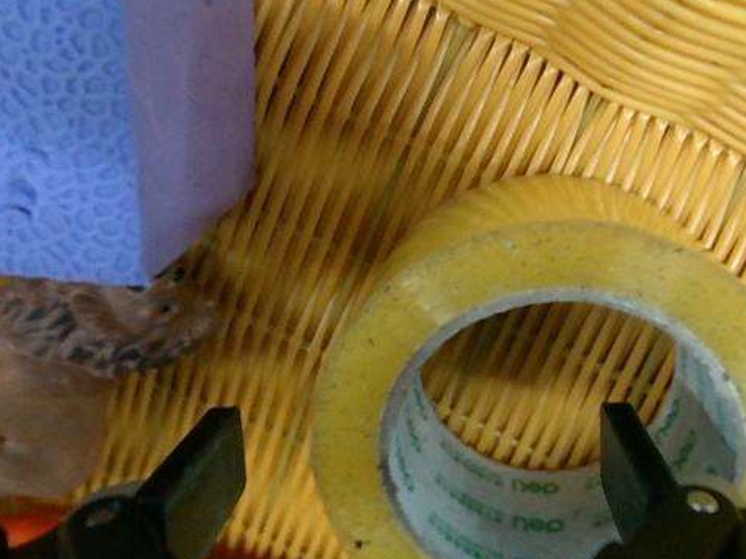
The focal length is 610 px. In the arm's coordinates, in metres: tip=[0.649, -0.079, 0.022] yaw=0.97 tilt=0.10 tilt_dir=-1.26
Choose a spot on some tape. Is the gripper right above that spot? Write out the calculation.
Tape: at (563, 234)
Where the gripper would land: (432, 375)
Gap right in the image ≈ 0.033 m
Gap up in the image ≈ 0.059 m
Image right, in the arm's axes = (cos(yaw), sin(yaw)) = (cos(0.97), sin(0.97)) = (0.565, 0.825)
Image up, in the arm's axes = (-sin(yaw), cos(yaw)) = (-0.825, 0.565)
Move = gap right × image right + gap up × image up = 0.033 × (0.565, 0.825) + 0.059 × (-0.825, 0.565) = (-0.030, 0.061) m
Target = tip + move = (0.649, -0.079) + (-0.030, 0.061) = (0.619, -0.018) m
Distance to move = √((-0.030)² + 0.061²) = 0.068 m
Lined up (within 0.02 m)? 0.068 ≥ 0.02, so no
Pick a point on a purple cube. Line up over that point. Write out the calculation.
Purple cube: at (85, 96)
Where the gripper would land: (432, 375)
Gap right in the image ≈ -0.054 m
Gap up in the image ≈ 0.087 m
Image right, in the arm's axes = (cos(yaw), sin(yaw)) = (cos(0.97), sin(0.97)) = (0.565, 0.825)
Image up, in the arm's axes = (-sin(yaw), cos(yaw)) = (-0.825, 0.565)
Move = gap right × image right + gap up × image up = -0.054 × (0.565, 0.825) + 0.087 × (-0.825, 0.565) = (-0.102, 0.005) m
Target = tip + move = (0.649, -0.079) + (-0.102, 0.005) = (0.547, -0.074) m
Distance to move = √((-0.102)² + 0.005²) = 0.102 m
Lined up before moving (within 0.02 m)? 0.102 ≥ 0.02, so no
